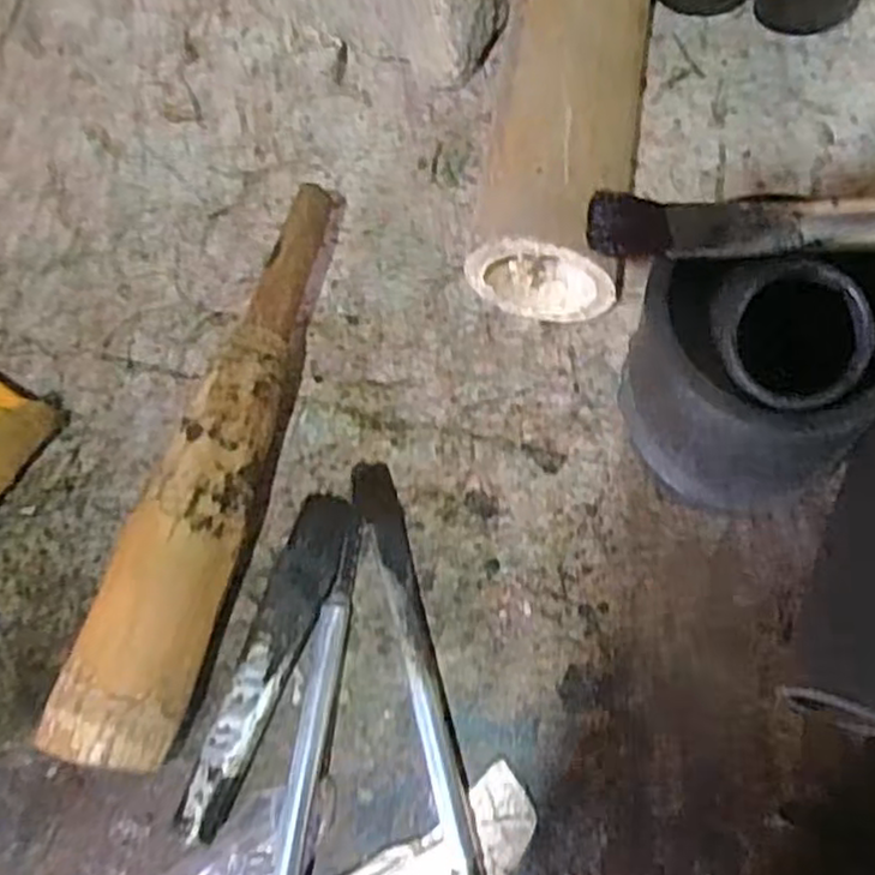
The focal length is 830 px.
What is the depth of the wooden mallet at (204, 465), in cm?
37.9
